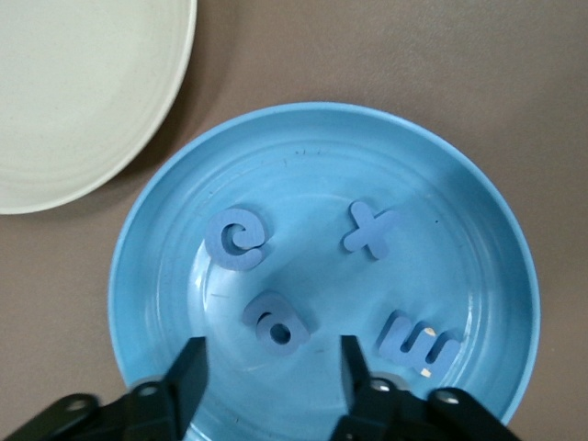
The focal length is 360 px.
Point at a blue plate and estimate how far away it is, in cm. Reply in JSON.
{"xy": [478, 220], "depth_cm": 16.2}
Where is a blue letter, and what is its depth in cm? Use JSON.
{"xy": [275, 322], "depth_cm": 18.6}
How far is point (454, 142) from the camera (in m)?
0.175
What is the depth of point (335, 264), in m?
0.183
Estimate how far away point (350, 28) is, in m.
0.172
